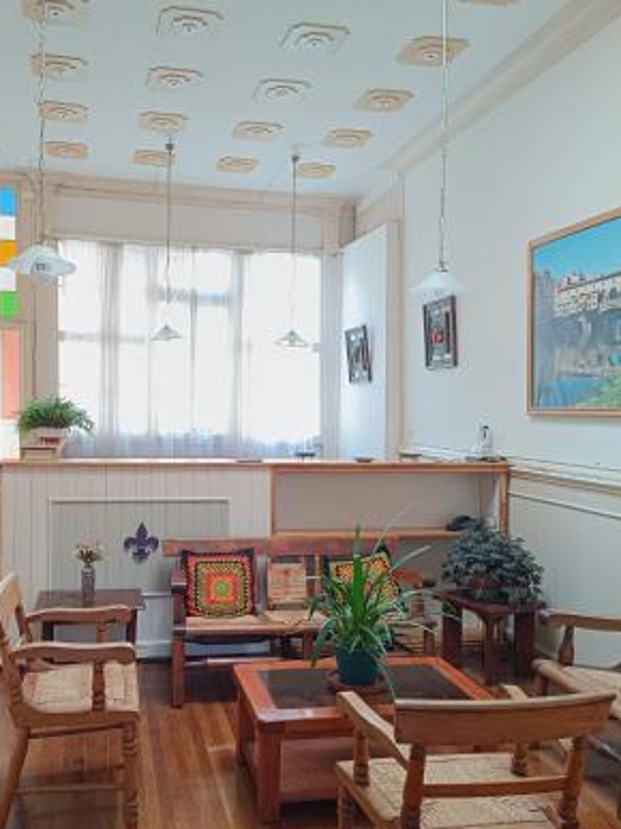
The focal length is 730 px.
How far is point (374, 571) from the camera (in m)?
3.949
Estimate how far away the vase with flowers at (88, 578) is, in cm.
380.7
